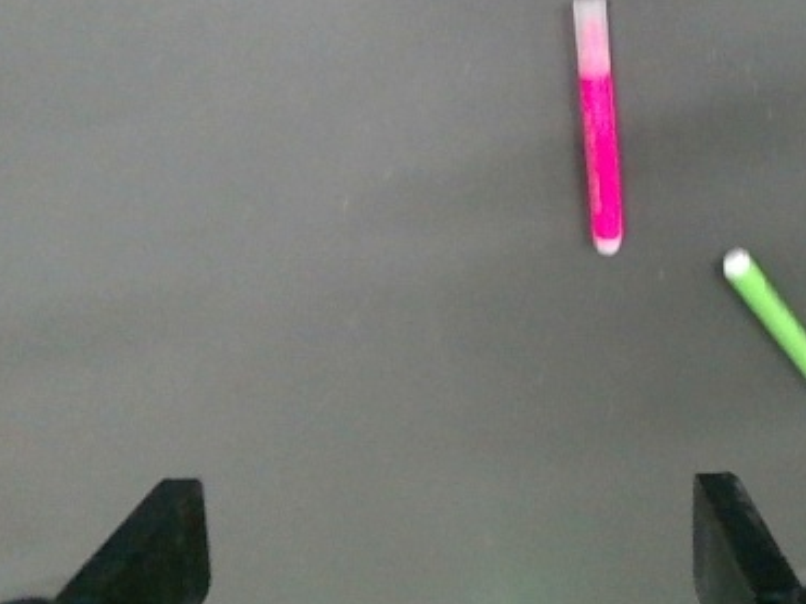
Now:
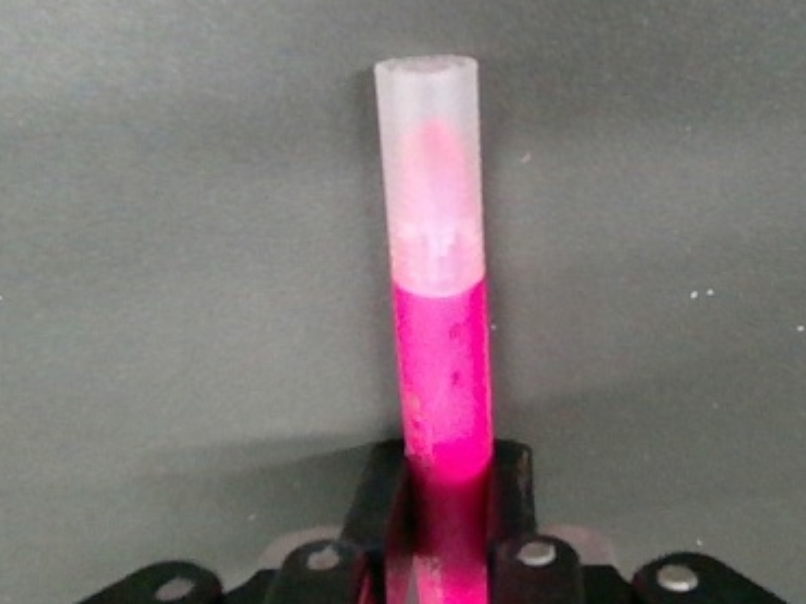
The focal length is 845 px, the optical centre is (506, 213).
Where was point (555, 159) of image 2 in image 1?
[661, 6]
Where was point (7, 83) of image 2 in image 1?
out of view
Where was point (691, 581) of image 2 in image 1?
on the gripper
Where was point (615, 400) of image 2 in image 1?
[684, 99]
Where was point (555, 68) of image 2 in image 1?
out of view
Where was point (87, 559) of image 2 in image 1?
[486, 174]
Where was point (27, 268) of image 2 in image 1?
[479, 55]
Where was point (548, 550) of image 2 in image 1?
on the gripper
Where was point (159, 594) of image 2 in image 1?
on the gripper
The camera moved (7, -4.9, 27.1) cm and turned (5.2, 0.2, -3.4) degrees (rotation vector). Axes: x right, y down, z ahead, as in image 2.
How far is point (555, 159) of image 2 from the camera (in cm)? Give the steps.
Match in image 1: (661, 6)
Lens distortion: small
Corrected for the turn = (661, 6) rotated by (-5.2, -0.2, 3.4) degrees = (665, 95)
Disparity in x = 665 - 555 = 110 px
Pixels from centre = 665 - 506 = 159 px
Depth = (focal length * move right - pixels from centre * move ahead) / disparity = (845 * 7 - 159 * 27.1) / 110 = (5915 - 4308.9) / 110 = 1606.1 / 110 = 14.6 cm
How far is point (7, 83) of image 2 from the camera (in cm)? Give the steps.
Match in image 1: out of view, so can't triangulate
Depth ≈ 13.0 cm
